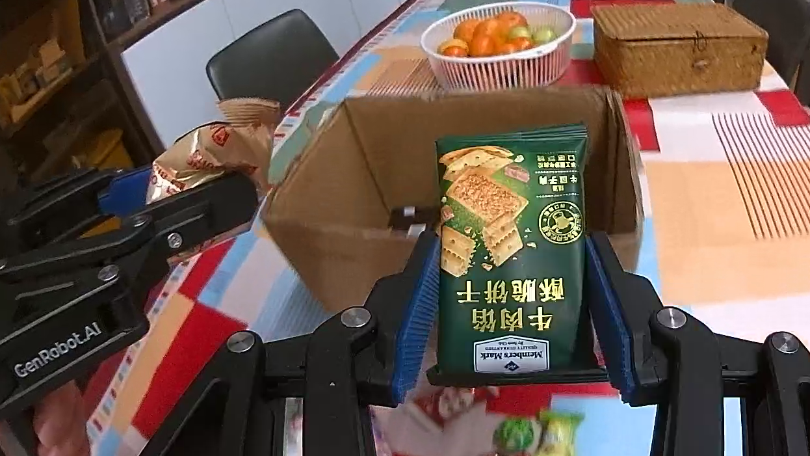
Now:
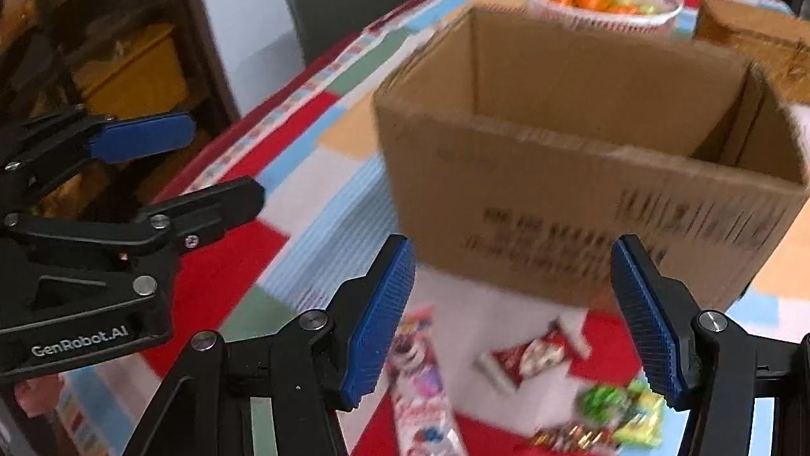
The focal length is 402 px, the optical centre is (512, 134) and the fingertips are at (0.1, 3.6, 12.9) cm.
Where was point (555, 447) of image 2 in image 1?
out of view
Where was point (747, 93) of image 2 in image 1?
[610, 126]
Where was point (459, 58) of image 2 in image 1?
[344, 150]
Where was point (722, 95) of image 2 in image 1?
[590, 130]
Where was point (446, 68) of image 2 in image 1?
[332, 163]
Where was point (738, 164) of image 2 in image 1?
[614, 199]
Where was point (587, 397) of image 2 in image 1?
[503, 430]
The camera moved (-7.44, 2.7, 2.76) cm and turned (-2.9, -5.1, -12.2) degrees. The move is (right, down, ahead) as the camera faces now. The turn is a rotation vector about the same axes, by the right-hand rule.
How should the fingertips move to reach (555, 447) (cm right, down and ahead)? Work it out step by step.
Same point in image 1: out of view, so can't triangulate
Depth ~ 17.9 cm
Right of the camera ~ 2.5 cm
Down from the camera ~ 18.1 cm
From the fingertips = (right, down, depth) - fingertips = (2.5, 18.1, 17.9) - (0.1, 3.6, 12.9) = (2.4, 14.5, 5.0) cm
Between the fingers? no
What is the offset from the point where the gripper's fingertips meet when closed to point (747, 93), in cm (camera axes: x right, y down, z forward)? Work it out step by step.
Same point in image 1: (610, 126)
Lens distortion: too large to triangulate
Depth ~ 26.1 cm
Right of the camera ~ 17.5 cm
Down from the camera ~ -3.0 cm
From the fingertips = (right, down, depth) - fingertips = (17.5, -3.0, 26.1) - (0.1, 3.6, 12.9) = (17.4, -6.6, 13.2) cm
Between the fingers? no
